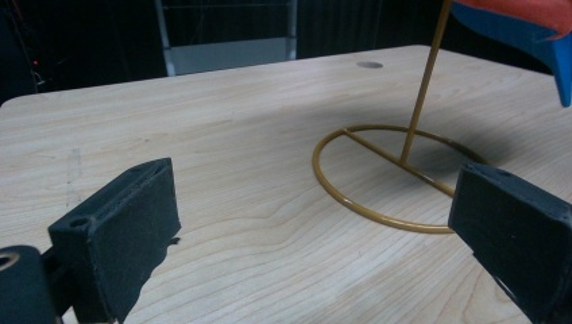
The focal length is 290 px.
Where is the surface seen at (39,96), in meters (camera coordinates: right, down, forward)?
(-0.331, -0.088, 0.390)

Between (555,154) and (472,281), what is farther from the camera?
(555,154)

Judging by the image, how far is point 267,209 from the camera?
0.701ft

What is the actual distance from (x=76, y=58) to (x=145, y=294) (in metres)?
1.790

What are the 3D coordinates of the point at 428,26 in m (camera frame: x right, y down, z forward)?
(0.697, -0.667, 1.427)

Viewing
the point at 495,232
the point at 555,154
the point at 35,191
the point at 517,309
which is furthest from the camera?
the point at 555,154

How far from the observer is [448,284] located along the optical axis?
16.5 cm

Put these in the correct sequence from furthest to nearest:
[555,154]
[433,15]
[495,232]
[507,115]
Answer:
[433,15]
[507,115]
[555,154]
[495,232]

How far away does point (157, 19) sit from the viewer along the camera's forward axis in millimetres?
1497

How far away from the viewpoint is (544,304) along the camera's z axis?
0.200 ft

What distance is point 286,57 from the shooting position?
191.1 centimetres

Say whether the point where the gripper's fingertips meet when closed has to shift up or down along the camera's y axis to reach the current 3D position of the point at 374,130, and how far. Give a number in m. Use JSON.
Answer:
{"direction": "up", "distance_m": 0.043}

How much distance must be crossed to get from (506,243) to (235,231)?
6.11 inches

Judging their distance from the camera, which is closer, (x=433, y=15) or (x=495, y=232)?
(x=495, y=232)

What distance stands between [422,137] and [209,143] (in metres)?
0.224

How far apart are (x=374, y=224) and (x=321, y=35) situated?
8.181 feet

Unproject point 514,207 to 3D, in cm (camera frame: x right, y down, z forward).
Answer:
(5.3, 1.0, 6.8)

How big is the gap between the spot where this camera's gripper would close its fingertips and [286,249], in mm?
85

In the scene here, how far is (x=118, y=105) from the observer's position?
36.9cm

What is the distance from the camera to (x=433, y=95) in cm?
42.2

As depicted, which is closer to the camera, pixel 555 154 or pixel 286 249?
pixel 286 249

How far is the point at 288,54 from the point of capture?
1.885m

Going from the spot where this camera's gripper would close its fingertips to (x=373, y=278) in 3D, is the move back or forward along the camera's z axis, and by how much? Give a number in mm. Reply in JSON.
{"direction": "forward", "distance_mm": 54}

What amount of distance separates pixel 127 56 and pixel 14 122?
1.276 meters

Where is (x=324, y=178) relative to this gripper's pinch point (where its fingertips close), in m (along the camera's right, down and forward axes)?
(0.022, 0.006, 0.126)

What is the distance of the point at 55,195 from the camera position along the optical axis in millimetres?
223

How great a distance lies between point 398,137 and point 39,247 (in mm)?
313
